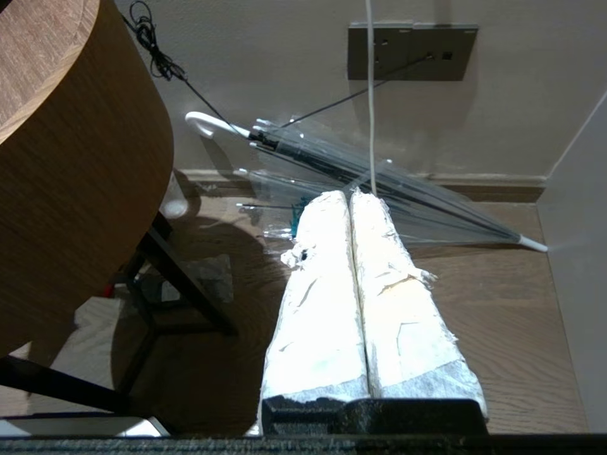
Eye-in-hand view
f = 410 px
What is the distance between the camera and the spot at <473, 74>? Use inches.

23.8 inches, roughly.

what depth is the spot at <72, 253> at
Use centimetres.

About 30.5 centimetres from the camera.

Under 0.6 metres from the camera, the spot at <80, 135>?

yes

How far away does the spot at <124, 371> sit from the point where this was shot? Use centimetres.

Maybe 74.4 centimetres.

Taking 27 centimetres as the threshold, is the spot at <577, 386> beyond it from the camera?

yes

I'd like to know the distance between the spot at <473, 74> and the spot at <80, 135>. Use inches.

Estimated: 21.7 inches.

